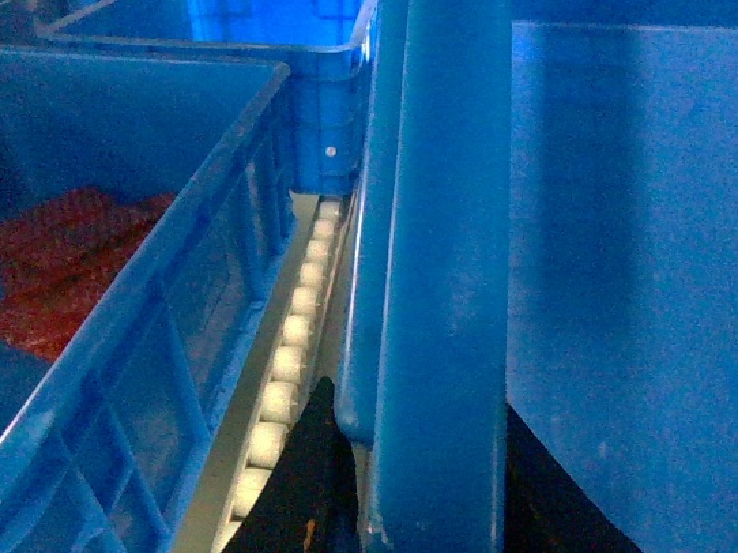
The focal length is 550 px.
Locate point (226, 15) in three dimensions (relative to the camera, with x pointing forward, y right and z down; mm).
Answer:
(876, -229, -422)

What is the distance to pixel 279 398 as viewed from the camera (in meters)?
0.406

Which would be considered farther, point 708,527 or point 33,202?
point 33,202

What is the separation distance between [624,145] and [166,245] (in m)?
0.230

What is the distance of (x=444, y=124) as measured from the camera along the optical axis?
0.076m

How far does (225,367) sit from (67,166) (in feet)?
1.046

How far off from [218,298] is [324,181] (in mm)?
243

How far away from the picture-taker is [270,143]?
430 mm

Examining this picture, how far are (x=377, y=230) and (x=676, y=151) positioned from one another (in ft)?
0.761

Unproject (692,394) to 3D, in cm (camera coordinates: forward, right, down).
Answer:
(22.1, 13.0, 4.7)

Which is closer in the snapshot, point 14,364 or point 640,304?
point 640,304

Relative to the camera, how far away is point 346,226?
585mm

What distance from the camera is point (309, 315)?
47.4cm

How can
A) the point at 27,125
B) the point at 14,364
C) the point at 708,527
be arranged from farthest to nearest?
the point at 27,125 > the point at 14,364 > the point at 708,527

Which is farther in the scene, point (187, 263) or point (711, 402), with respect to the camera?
point (187, 263)

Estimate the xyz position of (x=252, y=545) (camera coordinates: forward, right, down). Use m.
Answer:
(0.066, -0.014, 0.032)

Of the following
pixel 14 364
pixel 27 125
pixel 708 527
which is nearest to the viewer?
pixel 708 527

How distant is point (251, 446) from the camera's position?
1.298 ft

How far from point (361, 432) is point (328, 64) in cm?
47.4

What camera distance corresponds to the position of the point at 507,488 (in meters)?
0.080

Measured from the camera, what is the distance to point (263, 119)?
404 mm

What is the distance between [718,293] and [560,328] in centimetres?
7.1

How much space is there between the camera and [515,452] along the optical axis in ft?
0.261
